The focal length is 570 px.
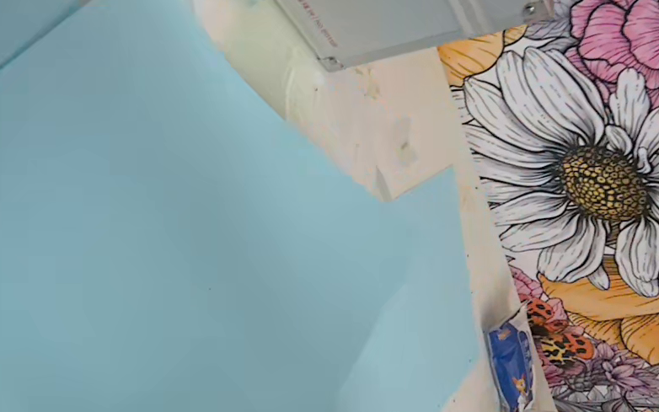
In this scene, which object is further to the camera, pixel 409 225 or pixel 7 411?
pixel 409 225

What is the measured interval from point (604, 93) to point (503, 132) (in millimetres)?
107

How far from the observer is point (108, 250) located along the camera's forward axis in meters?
0.27

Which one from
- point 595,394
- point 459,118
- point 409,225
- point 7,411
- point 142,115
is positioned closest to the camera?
point 7,411

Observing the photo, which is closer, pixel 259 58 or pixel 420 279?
pixel 259 58

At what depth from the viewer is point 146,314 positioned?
0.931 ft

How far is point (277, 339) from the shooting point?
1.208 feet

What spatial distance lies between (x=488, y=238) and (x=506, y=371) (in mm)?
146

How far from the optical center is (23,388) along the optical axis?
0.756ft

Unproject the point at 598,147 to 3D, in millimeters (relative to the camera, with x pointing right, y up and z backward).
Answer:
(276, 58, -615)

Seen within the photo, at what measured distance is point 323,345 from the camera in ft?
1.35

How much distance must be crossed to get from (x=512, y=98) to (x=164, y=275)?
45.1cm

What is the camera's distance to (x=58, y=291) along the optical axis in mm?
245

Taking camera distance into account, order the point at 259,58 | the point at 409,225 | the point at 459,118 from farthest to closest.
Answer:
the point at 459,118
the point at 409,225
the point at 259,58

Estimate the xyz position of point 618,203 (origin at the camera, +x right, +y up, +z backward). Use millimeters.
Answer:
(313, 3, -651)

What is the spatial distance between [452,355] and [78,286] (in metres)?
0.44

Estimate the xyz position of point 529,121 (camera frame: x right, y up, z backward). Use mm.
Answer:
(211, 85, -629)

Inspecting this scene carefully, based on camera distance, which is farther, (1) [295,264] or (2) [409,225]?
(2) [409,225]

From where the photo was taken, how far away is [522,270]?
0.78 meters

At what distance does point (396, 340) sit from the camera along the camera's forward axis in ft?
1.64

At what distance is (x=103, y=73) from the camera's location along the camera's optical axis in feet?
0.88

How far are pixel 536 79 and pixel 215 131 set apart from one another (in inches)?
15.30

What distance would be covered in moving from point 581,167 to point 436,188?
6.78 inches
